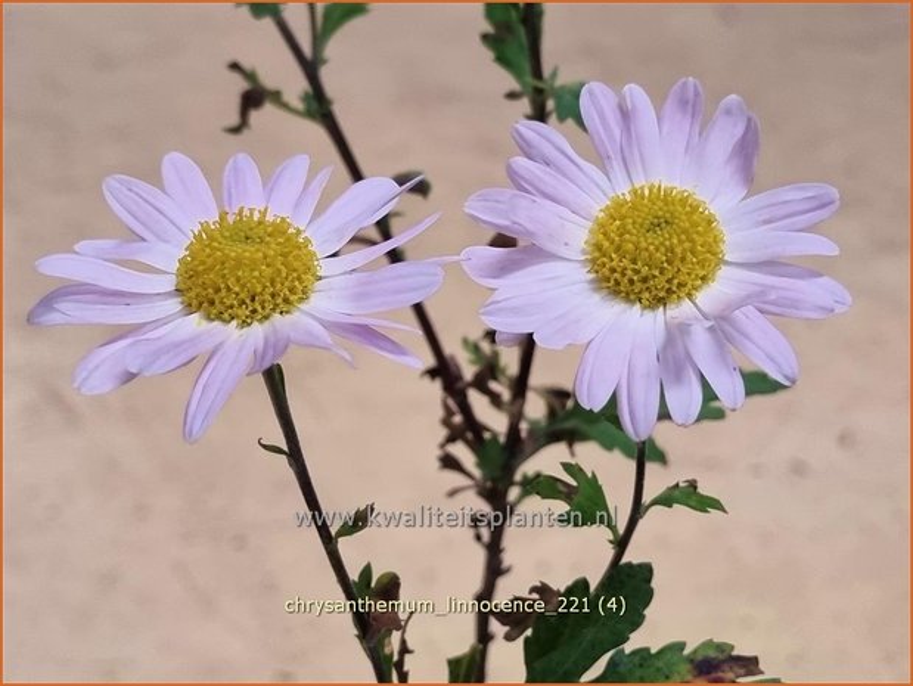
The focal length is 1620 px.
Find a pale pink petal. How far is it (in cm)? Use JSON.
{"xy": [103, 275], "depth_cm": 21.9}
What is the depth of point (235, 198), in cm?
23.3
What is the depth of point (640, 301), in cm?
21.9
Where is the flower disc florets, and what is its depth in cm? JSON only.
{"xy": [247, 267], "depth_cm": 21.7}
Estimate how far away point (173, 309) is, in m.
0.219
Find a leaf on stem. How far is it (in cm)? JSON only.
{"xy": [679, 664], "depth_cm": 24.6}
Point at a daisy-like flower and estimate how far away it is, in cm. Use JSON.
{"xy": [232, 279], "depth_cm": 21.8}
